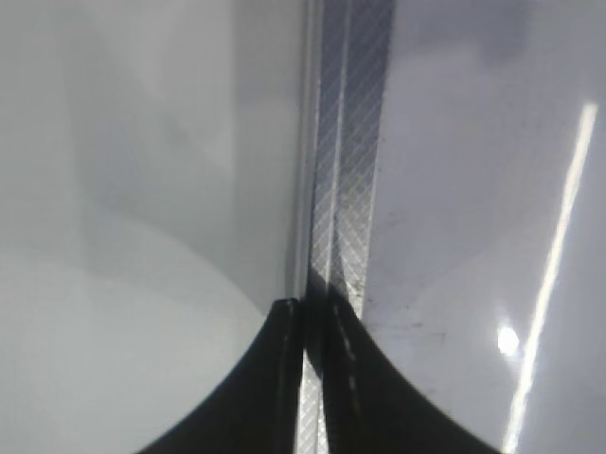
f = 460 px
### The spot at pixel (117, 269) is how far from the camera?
approximately 11.3 centimetres

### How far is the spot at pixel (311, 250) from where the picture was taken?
approximately 11.8 centimetres

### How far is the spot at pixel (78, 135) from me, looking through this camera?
approximately 10.1 centimetres

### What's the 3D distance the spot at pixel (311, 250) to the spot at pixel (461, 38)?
approximately 6.3 centimetres

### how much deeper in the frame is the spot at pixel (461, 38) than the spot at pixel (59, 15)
approximately 2.1 centimetres

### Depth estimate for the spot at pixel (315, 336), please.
approximately 12.5 centimetres

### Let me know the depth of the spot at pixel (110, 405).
approximately 12.6 centimetres

